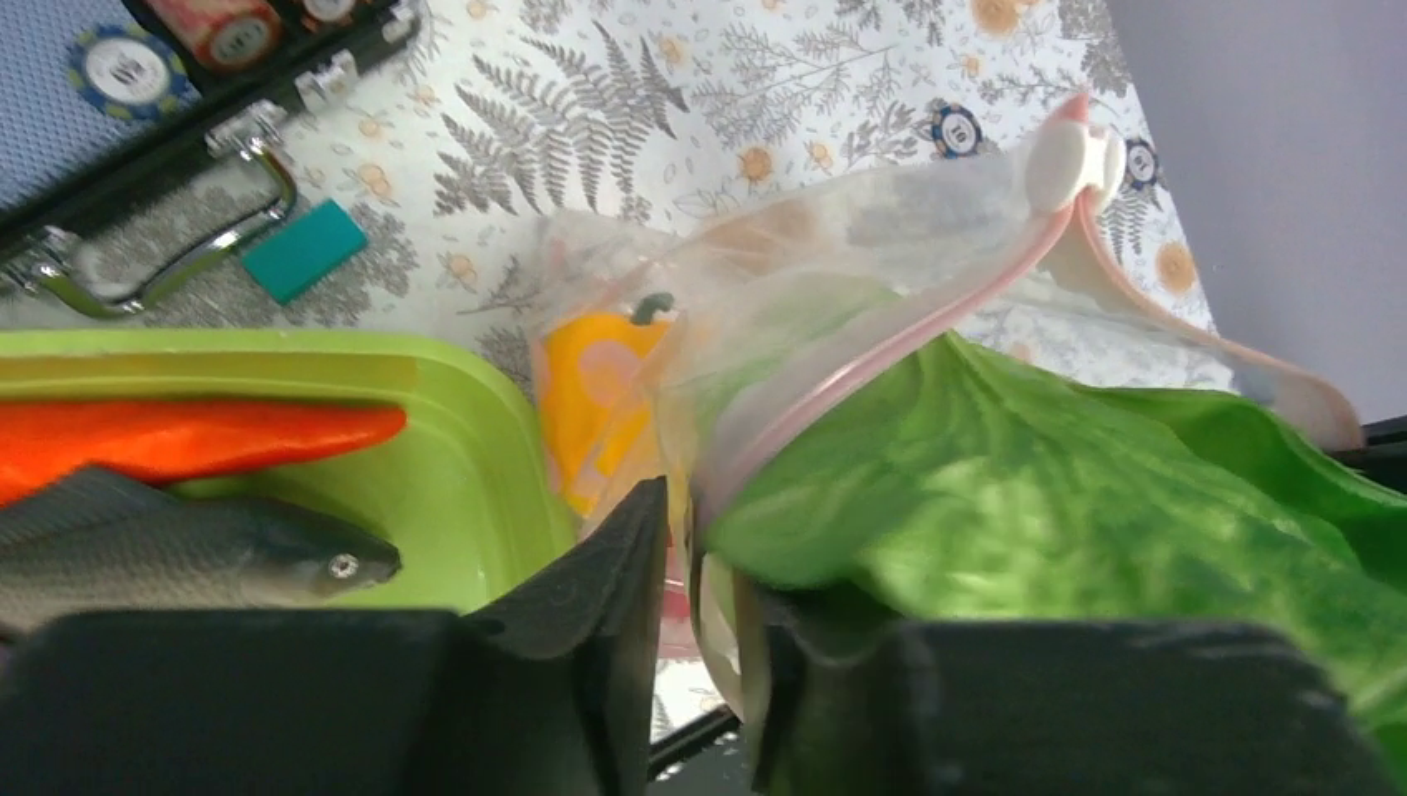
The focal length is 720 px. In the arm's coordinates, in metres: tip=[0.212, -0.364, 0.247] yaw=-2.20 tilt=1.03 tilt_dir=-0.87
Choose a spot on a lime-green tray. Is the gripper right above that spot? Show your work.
Lime-green tray: pixel (447, 490)
Where the gripper would land: (571, 490)
Offset right in the image ≈ -0.045 m
Offset up in the image ≈ -0.001 m
Image right, in the arm's axes = (cos(yaw), sin(yaw)) = (cos(-2.20), sin(-2.20)) = (-0.589, -0.808)
Image up, in the arm's axes = (-sin(yaw), cos(yaw)) = (0.808, -0.589)
Move = offset right * image right + offset up * image up = -0.045 * (-0.589, -0.808) + (-0.001) * (0.808, -0.589) = (0.026, 0.037) m
Target = tip + move = (0.212, -0.364) + (0.026, 0.037) = (0.238, -0.327) m
Distance to move = sqrt(0.026^2 + 0.037^2) = 0.045 m
Lined up (within 0.02 m)? 0.045 >= 0.02, so no
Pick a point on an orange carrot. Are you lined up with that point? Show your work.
Orange carrot: pixel (163, 440)
Where the gripper would land: (571, 490)
Offset right in the image ≈ -0.154 m
Offset up in the image ≈ 0.020 m
Image right, in the arm's axes = (cos(yaw), sin(yaw)) = (cos(-2.20), sin(-2.20)) = (-0.589, -0.808)
Image up, in the arm's axes = (-sin(yaw), cos(yaw)) = (0.808, -0.589)
Move = offset right * image right + offset up * image up = -0.154 * (-0.589, -0.808) + 0.020 * (0.808, -0.589) = (0.107, 0.113) m
Target = tip + move = (0.212, -0.364) + (0.107, 0.113) = (0.319, -0.251) m
Distance to move = sqrt(0.107^2 + 0.113^2) = 0.156 m
Lined up (within 0.02 m)? 0.156 >= 0.02, so no
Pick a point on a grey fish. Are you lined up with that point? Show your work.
Grey fish: pixel (110, 546)
Where the gripper would land: (571, 490)
Offset right in the image ≈ -0.167 m
Offset up in the image ≈ -0.022 m
Image right, in the arm's axes = (cos(yaw), sin(yaw)) = (cos(-2.20), sin(-2.20)) = (-0.589, -0.808)
Image up, in the arm's axes = (-sin(yaw), cos(yaw)) = (0.808, -0.589)
Move = offset right * image right + offset up * image up = -0.167 * (-0.589, -0.808) + (-0.022) * (0.808, -0.589) = (0.081, 0.148) m
Target = tip + move = (0.212, -0.364) + (0.081, 0.148) = (0.293, -0.216) m
Distance to move = sqrt(0.081^2 + 0.148^2) = 0.169 m
Lined up (within 0.02 m)? 0.169 >= 0.02, so no
